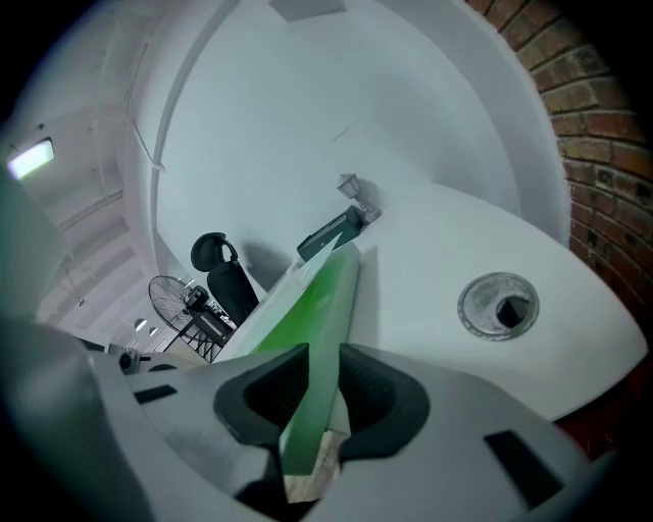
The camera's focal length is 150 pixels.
Prompt: How far away does the point at (234, 253) sit from the point where this was shot?
Response: ~70.8 centimeters

Prompt: Determine whether the point at (237, 317) or the point at (371, 298) is closer to the camera.
Response: the point at (371, 298)

Prompt: Which is nearer in depth, the point at (329, 241) or the point at (465, 285)?
Response: the point at (465, 285)

Prompt: the point at (290, 180) further than 25 centimeters from cam
Response: yes

